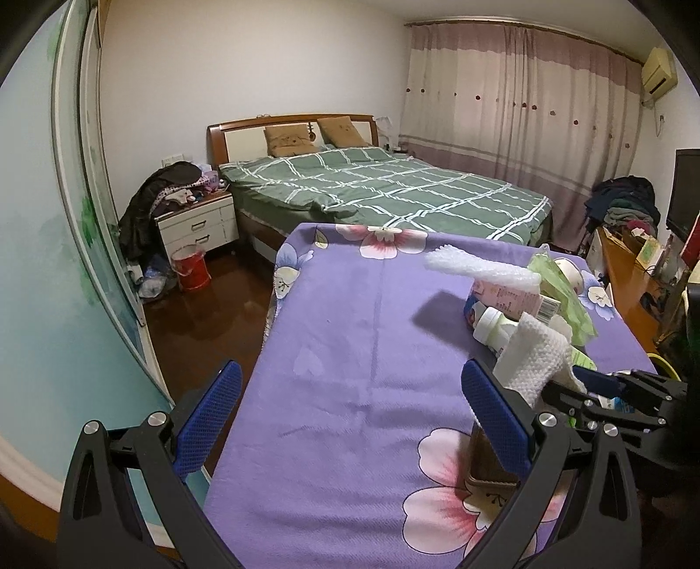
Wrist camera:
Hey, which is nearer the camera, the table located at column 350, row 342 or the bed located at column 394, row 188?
table
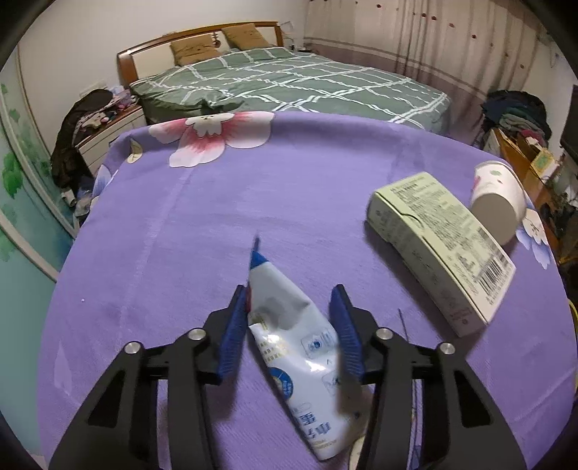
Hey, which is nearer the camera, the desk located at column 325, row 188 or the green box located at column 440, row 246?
green box
